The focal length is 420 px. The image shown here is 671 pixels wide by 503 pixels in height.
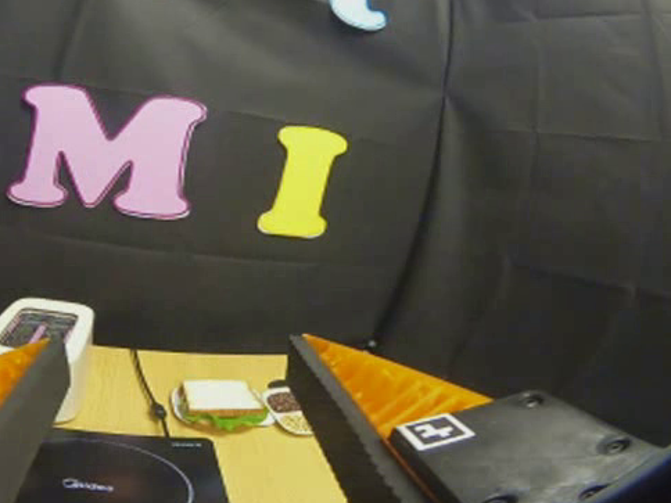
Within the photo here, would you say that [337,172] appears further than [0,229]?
Yes

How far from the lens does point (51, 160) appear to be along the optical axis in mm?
598

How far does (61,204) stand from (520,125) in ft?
3.221

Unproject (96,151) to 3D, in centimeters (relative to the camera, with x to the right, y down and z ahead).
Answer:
(-41.4, -19.9, 63.2)

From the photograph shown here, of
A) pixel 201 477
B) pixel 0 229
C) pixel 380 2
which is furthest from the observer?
pixel 380 2

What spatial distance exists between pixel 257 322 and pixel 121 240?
1.140ft

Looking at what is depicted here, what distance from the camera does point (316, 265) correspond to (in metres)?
0.903

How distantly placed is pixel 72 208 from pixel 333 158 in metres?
0.528

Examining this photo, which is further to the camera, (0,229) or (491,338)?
(491,338)

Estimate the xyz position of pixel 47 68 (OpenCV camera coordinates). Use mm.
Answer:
(-489, -373, 547)

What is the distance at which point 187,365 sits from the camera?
0.700 meters

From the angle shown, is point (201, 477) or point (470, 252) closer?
point (201, 477)

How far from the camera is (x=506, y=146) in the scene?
86.4 cm

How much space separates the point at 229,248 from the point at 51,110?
452 mm

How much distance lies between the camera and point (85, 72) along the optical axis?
1.911 ft

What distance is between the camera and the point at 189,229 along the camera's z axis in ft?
2.468

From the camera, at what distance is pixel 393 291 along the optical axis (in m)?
1.033

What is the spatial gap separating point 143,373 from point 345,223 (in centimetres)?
52.9

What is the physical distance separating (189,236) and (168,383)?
316 mm

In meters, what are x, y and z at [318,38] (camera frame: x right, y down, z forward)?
(-0.001, -0.492, 0.772)

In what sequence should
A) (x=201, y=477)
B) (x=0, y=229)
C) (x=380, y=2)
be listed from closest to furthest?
(x=201, y=477), (x=0, y=229), (x=380, y=2)

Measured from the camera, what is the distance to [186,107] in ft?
2.251

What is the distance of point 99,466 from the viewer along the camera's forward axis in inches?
13.83
